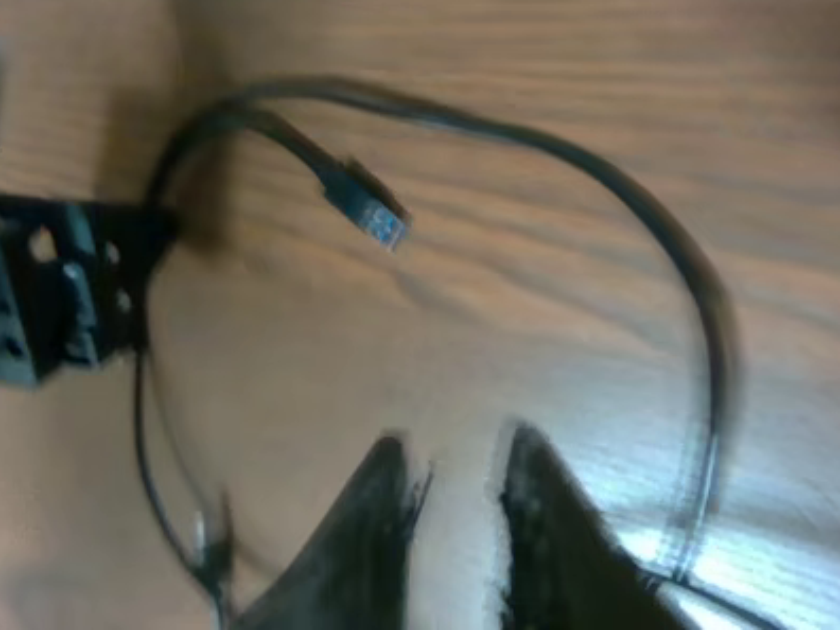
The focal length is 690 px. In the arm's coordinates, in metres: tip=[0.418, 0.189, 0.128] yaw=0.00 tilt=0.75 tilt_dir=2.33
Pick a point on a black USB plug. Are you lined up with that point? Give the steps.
Black USB plug: pixel (359, 196)
Going straight down, the gripper lands at: (680, 396)
Error right in the image ≈ -0.122 m
Error up in the image ≈ 0.070 m
Image right, in the arm's axes = (cos(yaw), sin(yaw)) = (cos(0.00), sin(0.00)) = (1.000, 0.000)
Image up, in the arm's axes = (-sin(yaw), cos(yaw)) = (0.000, 1.000)
Move = error right * image right + error up * image up = -0.122 * (1.000, 0.000) + 0.070 * (0.000, 1.000) = (-0.122, 0.070) m
Goal = tip + move = (0.418, 0.189) + (-0.122, 0.070) = (0.296, 0.259) m
Distance to move = sqrt((-0.122)^2 + 0.070^2) = 0.141 m
Lined up (within 0.02 m)? 0.141 >= 0.02, so no
